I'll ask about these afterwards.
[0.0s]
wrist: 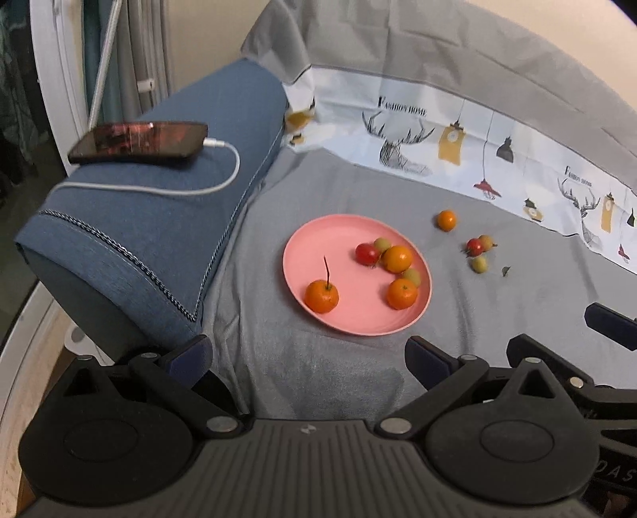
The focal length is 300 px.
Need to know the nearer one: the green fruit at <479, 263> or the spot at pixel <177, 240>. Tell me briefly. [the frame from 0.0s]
The spot at pixel <177, 240> is in front.
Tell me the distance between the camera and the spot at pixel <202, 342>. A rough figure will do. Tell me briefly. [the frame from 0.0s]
Depth: 5 inches.
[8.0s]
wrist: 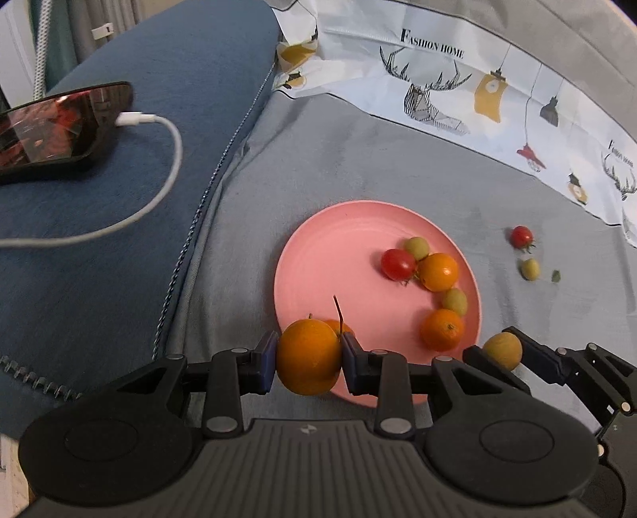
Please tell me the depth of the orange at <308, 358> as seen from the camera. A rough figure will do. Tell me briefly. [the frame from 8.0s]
Looks like 5 inches.
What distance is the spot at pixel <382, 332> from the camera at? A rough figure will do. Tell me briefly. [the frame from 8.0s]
I'd say 10 inches.
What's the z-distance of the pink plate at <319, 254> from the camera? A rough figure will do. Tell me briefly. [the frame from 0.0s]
The camera is 16 inches from the pink plate at <319, 254>.
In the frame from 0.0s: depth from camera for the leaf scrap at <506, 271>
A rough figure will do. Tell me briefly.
17 inches, roughly.
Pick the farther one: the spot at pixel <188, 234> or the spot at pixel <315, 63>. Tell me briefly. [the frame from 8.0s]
The more distant is the spot at pixel <315, 63>.
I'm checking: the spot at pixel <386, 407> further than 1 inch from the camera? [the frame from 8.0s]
Yep
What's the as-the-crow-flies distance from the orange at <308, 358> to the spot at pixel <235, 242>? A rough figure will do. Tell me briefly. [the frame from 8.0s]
Looks like 6 inches.
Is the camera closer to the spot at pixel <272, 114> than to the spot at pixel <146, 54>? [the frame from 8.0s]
Nope
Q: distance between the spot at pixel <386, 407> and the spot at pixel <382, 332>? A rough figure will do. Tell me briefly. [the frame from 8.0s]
Roughly 8 inches in a straight line.
